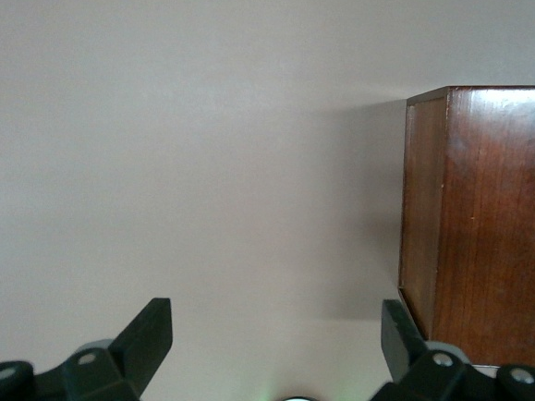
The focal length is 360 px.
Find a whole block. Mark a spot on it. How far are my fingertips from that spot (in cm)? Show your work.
Where the fingertips would meet: pixel (276, 318), depth ≈ 16.4 cm
Whole block: pixel (495, 278), depth ≈ 43.1 cm
Forward = object depth − fingertip depth = 43.1 − 16.4 = 26.7 cm
Right of the fingertips ≈ 25.0 cm
Down from the fingertips ≈ 5.3 cm
Total distance = √(forward² + right² + down²) = √(26.7² + 25.0² + 5.3²) = 37.0 cm
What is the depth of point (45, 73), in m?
0.66
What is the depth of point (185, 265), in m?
0.70
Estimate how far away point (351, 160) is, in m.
0.64
